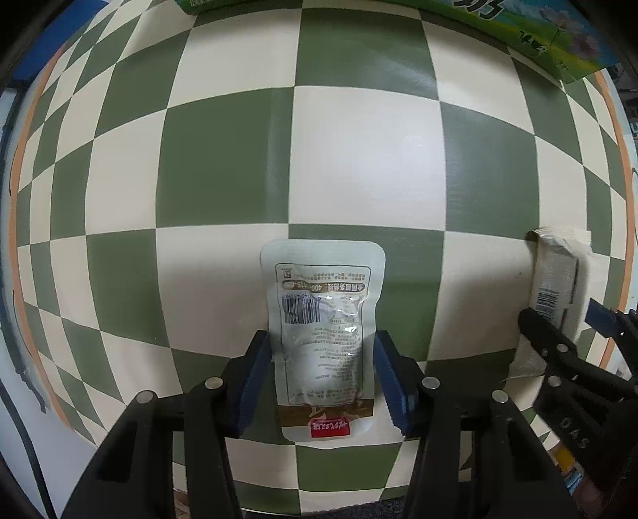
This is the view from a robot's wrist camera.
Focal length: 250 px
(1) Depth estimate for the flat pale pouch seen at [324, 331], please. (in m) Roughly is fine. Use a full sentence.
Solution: The flat pale pouch seen at [324, 331] sits 0.12 metres from the camera.
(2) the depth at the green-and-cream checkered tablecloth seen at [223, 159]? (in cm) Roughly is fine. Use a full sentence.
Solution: The camera is separated from the green-and-cream checkered tablecloth seen at [223, 159] by 11 centimetres.
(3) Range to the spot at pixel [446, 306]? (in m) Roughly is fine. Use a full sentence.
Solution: Relative to the camera, the spot at pixel [446, 306] sits at a depth of 0.12 metres.
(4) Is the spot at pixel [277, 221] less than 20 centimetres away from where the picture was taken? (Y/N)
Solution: Y.
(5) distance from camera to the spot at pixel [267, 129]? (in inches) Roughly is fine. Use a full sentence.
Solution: The spot at pixel [267, 129] sits 4 inches from the camera.
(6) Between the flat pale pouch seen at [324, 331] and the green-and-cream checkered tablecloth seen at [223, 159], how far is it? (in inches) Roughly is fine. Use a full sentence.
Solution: From the green-and-cream checkered tablecloth seen at [223, 159] to the flat pale pouch seen at [324, 331] it is 4 inches.
